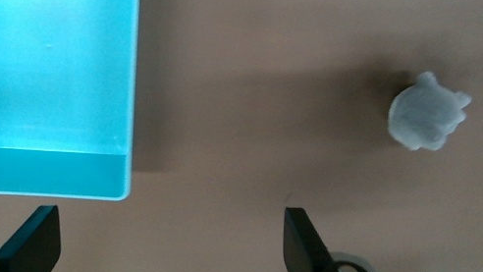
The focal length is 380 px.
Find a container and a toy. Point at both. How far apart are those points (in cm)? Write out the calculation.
Container: at (46, 62), depth ≈ 50.5 cm
Toy: at (429, 113), depth ≈ 49.1 cm
Difference in the image plane ≈ 50.7 cm
Depth difference = 50.5 - 49.1 = 1.4 cm
Distance = √(difference in the image plane² + depth difference²) = √(50.7² + 1.4²) = 50.7 cm
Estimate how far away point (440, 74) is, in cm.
54.7
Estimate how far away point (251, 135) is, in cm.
55.4
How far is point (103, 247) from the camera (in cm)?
59.1
